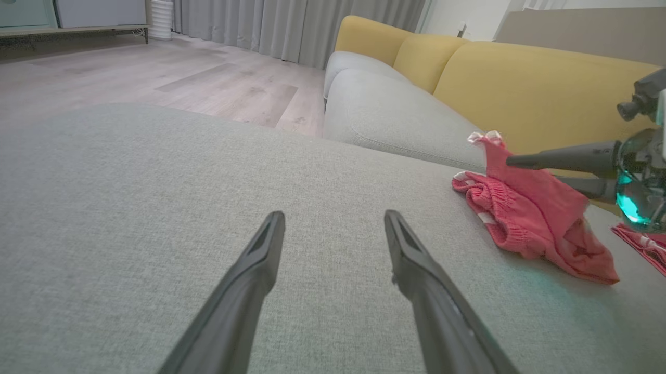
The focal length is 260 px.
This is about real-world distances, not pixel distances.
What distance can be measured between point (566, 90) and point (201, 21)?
12.593ft

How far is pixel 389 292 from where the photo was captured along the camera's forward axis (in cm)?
18.8

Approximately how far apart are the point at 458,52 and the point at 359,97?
0.92m

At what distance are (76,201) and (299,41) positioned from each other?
3.67 metres

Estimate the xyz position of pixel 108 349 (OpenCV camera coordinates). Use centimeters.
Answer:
(-11.6, 7.8, 12.5)

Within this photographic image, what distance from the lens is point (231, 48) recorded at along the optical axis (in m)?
3.08

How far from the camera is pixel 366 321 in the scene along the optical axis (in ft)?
0.55

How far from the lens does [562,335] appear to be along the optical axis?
193 millimetres

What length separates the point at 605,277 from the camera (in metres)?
0.24

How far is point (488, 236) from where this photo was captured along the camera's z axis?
10.70 inches

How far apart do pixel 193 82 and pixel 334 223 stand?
189.7 cm

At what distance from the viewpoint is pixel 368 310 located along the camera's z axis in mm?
173

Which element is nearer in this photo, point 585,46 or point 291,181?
point 291,181

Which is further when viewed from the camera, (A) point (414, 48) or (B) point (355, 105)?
(A) point (414, 48)

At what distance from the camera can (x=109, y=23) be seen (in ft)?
5.95

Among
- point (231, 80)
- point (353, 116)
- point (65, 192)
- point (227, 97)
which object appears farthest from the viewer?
point (231, 80)

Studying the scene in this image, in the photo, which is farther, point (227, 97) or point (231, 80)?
point (231, 80)

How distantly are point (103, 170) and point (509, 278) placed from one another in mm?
384

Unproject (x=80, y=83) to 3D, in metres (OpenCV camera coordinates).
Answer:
(-1.319, -0.606, 1.260)

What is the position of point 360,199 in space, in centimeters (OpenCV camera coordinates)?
(3.0, 0.1, 27.4)

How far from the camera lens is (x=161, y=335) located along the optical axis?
0.444ft

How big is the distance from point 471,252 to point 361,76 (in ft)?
3.90

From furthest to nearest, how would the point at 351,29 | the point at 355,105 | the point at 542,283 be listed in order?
the point at 351,29, the point at 355,105, the point at 542,283
